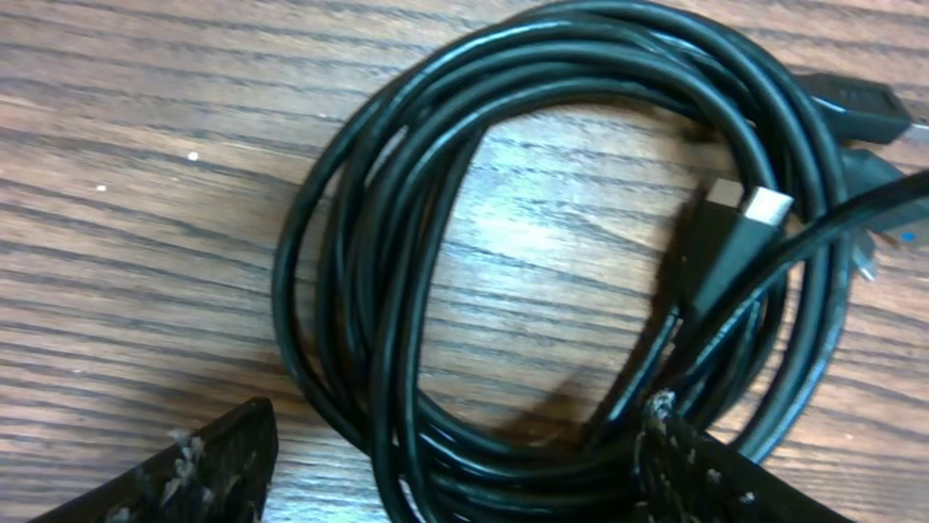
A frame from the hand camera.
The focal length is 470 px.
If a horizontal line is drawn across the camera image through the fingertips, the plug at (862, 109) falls above it.
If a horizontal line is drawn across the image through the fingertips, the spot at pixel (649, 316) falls above it.
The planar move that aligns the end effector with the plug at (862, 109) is 103 millimeters right and 55 millimeters up.
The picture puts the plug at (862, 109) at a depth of 120 millimeters.
